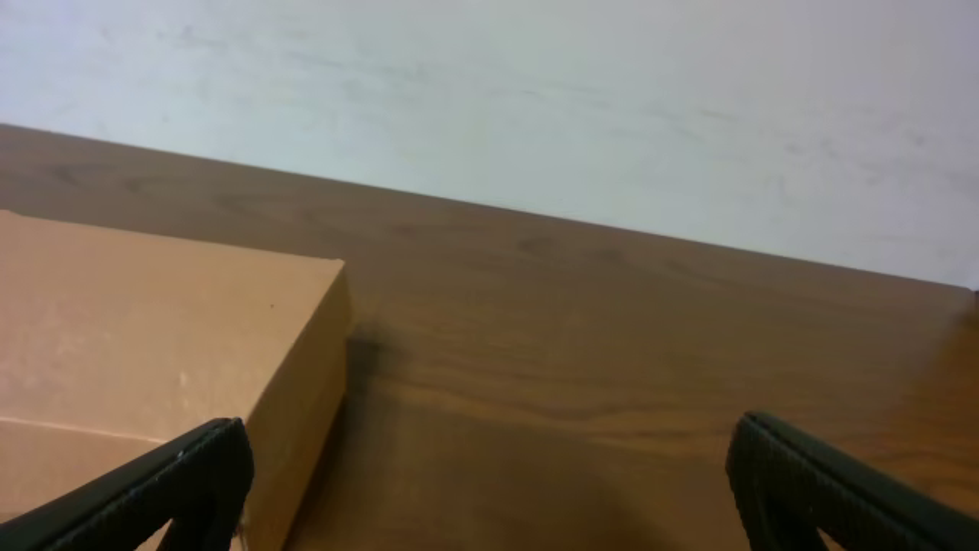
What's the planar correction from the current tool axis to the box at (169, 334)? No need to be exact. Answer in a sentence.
Move the gripper 0.13 m to the left and 0.03 m down.

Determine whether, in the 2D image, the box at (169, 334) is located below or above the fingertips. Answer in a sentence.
In the 2D image, the box at (169, 334) is above the fingertips.

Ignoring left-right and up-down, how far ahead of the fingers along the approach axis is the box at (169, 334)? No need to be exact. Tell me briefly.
Looks like 0.10 m.

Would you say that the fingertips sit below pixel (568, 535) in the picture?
No.

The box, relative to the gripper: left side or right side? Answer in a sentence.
The answer is left.

